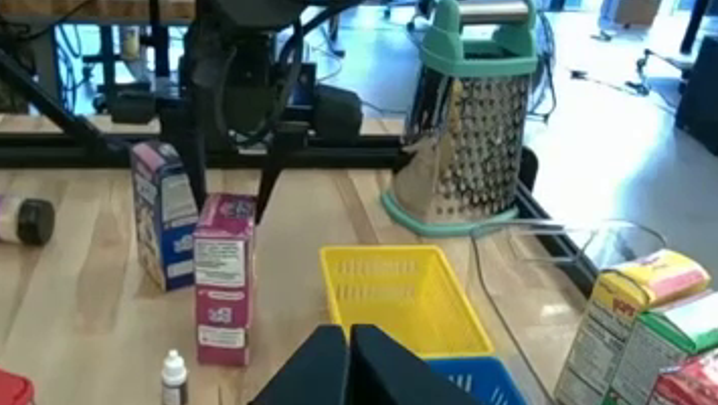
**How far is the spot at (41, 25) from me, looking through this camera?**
Approximately 1631 millimeters.

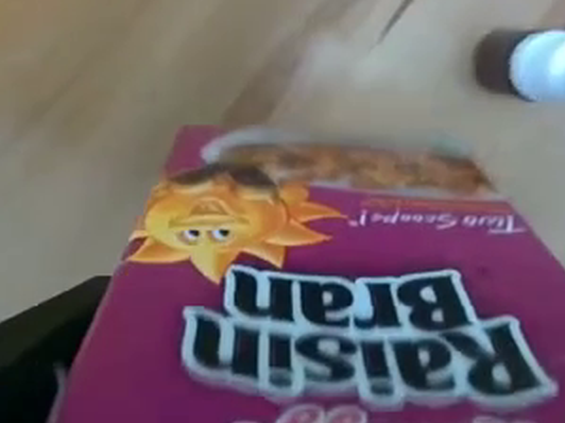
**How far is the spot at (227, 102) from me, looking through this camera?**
Approximately 174 millimeters.

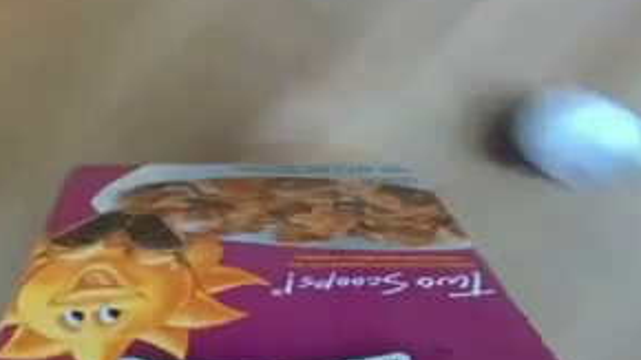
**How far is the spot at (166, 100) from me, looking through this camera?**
Approximately 167 millimeters.

